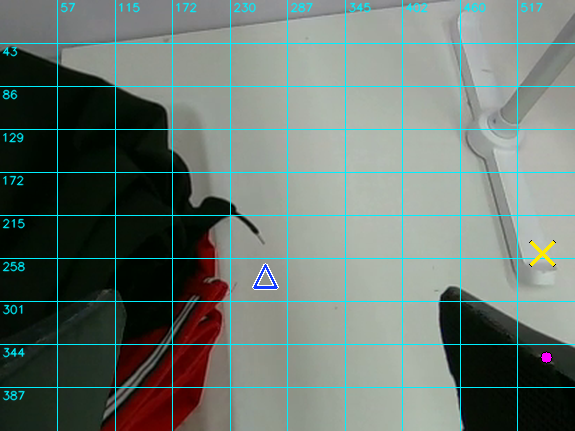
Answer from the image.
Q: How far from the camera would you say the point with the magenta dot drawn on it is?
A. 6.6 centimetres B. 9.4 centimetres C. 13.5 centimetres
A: B. 9.4 centimetres
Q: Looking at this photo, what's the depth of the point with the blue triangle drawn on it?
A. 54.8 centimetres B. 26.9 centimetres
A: A. 54.8 centimetres
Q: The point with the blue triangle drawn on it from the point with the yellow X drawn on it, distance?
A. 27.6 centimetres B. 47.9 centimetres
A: A. 27.6 centimetres
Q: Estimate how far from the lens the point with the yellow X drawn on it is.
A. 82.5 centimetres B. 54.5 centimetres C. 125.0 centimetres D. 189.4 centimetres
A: B. 54.5 centimetres
